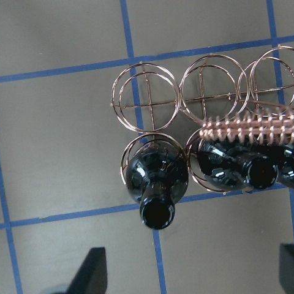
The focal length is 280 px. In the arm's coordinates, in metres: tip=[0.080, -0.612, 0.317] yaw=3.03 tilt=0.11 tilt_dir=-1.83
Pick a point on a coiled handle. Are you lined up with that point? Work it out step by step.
Coiled handle: at (279, 126)
Where the gripper would land: (179, 199)
Gap right in the picture ≈ 0.048 m
Gap up in the picture ≈ 0.067 m
Picture right, in the arm's axes = (cos(yaw), sin(yaw)) = (cos(3.03), sin(3.03)) = (-0.994, 0.111)
Picture up, in the arm's axes = (-sin(yaw), cos(yaw)) = (-0.111, -0.994)
Move = gap right × picture right + gap up × picture up = 0.048 × (-0.994, 0.111) + 0.067 × (-0.111, -0.994) = (-0.055, -0.061) m
Target = tip + move = (0.080, -0.612) + (-0.055, -0.061) = (0.025, -0.673) m
Distance to move = √((-0.055)² + (-0.061)²) = 0.082 m
Lined up (within 0.02 m)? 0.082 ≥ 0.02, so no
